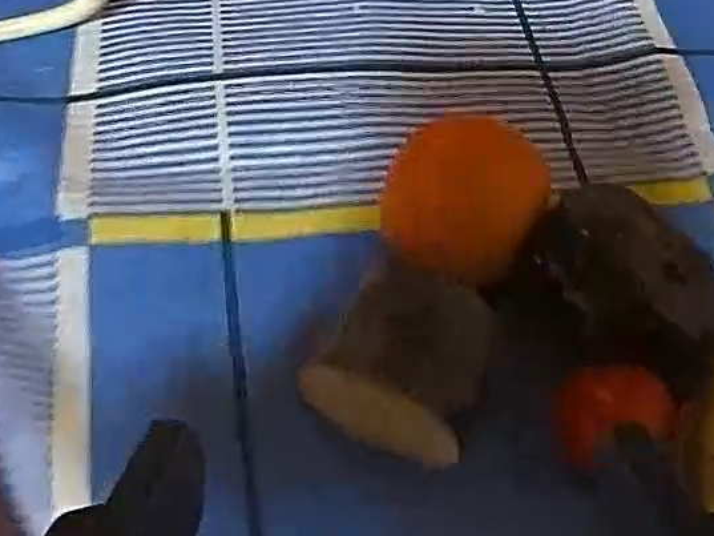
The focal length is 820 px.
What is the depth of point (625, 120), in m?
0.23
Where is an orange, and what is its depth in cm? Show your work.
Position in the image: (464, 196)
Endpoints: (396, 156), (525, 236)
Size in pixels = √((525 - 396)² + (236 - 156)²) = 152 px
Actual size ≈ 3.3 cm
Distance from the camera = focal length · actual size / size in pixels = 820 · 3.3 / 152 = 17.8 cm
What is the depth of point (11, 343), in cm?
16.9
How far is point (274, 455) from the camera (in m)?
0.17
